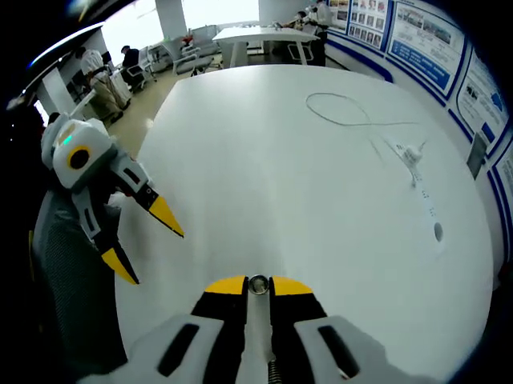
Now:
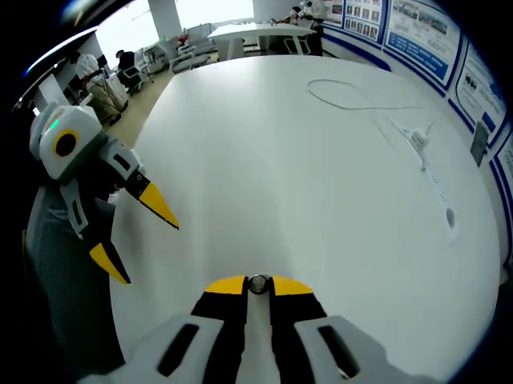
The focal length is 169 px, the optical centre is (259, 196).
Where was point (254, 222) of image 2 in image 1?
[250, 231]
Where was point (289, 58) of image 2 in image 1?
[291, 68]
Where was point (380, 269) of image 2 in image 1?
[362, 277]
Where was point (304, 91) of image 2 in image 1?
[303, 105]
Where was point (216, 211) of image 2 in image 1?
[216, 219]
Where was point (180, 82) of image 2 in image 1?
[184, 89]
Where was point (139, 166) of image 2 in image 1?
[148, 180]
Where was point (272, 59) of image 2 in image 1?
[274, 69]
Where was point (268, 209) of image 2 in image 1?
[263, 219]
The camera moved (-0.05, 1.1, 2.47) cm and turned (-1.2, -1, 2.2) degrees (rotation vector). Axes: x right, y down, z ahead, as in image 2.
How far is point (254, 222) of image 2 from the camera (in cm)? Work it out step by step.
In image 1: (250, 231)
Lens distortion: small
Without the rotation = (250, 231) rotated by (1.2, 1, -2.2) degrees = (254, 228)
Disparity in y = 228 − 222 = 6 px, too small to triangulate
Depth ≈ 18.8 cm
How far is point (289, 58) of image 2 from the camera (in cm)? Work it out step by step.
In image 1: (291, 68)
Lens distortion: too large to triangulate
Depth ≈ 44.5 cm
